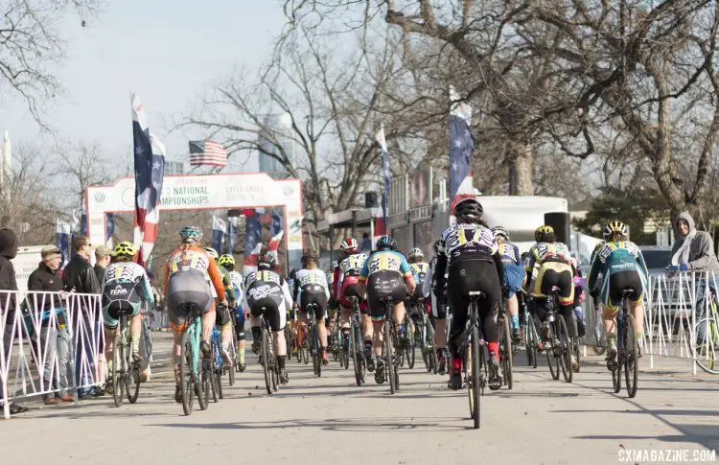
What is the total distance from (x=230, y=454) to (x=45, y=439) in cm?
217

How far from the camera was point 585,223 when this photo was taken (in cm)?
6297

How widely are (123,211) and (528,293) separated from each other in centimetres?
2836

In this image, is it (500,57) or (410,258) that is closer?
(410,258)

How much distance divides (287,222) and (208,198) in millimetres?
2772

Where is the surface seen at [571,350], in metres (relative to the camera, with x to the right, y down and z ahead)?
(2.37, 1.32, 14.66)

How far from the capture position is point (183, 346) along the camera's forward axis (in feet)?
39.1

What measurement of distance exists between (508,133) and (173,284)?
518 inches

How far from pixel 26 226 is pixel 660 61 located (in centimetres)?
4450

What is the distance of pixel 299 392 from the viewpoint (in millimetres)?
14648

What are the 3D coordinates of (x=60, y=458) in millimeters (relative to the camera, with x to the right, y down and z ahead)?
(-2021, 1531, 8883)

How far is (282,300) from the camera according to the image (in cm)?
1555

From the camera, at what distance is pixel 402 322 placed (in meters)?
16.4

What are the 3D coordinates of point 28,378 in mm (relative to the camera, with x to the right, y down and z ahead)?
(-3365, 1480, 13336)

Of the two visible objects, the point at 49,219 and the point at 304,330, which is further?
the point at 49,219

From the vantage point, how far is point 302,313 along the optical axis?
62.5ft

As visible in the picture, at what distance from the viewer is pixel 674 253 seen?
17.9 m

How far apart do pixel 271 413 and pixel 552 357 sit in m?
4.64

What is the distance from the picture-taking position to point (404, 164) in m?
52.2

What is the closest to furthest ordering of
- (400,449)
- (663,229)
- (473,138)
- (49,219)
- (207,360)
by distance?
(400,449) < (207,360) < (473,138) < (663,229) < (49,219)

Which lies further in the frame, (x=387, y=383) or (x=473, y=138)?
(x=473, y=138)

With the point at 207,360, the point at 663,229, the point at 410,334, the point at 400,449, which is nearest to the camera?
the point at 400,449

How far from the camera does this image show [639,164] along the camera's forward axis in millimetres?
27953
